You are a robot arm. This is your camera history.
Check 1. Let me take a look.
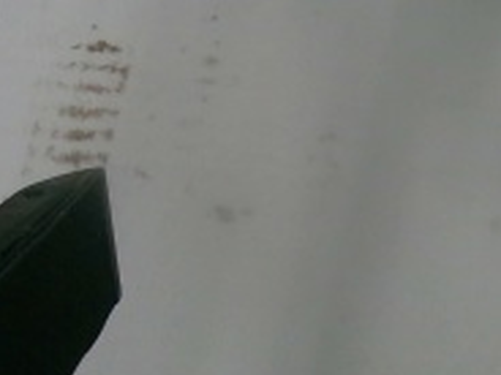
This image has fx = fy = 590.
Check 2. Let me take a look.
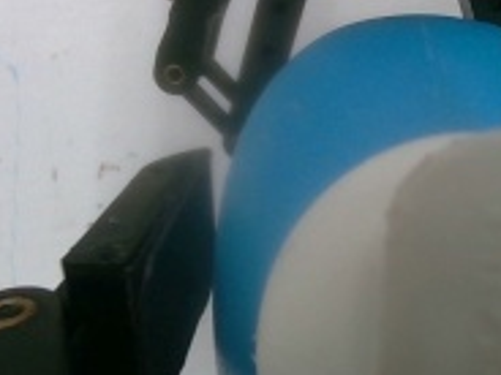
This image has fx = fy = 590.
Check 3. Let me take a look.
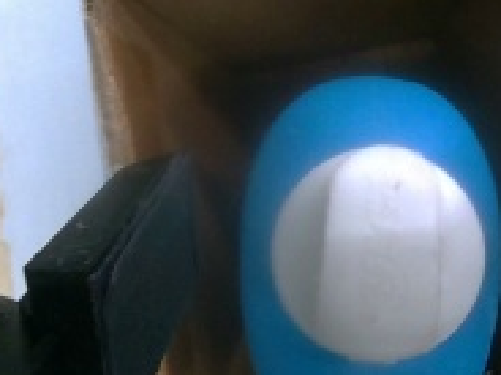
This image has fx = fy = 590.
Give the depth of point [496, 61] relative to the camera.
6.1 in

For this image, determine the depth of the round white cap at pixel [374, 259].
2.7 in

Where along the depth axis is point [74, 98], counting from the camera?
12.0 in

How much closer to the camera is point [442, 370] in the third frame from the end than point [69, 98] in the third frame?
1.8 in

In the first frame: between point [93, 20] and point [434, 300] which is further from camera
Point [93, 20]

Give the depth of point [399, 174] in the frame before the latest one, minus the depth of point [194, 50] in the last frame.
-4.8 in

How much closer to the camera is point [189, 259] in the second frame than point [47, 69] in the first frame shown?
8.4 in

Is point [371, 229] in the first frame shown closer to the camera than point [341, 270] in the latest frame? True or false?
False

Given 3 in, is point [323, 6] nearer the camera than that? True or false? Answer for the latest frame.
False

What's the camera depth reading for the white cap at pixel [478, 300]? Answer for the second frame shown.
2.2 in

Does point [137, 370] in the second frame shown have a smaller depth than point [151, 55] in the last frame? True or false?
True

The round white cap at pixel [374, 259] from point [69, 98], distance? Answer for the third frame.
10.3 in

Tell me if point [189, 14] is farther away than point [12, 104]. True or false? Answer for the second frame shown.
False

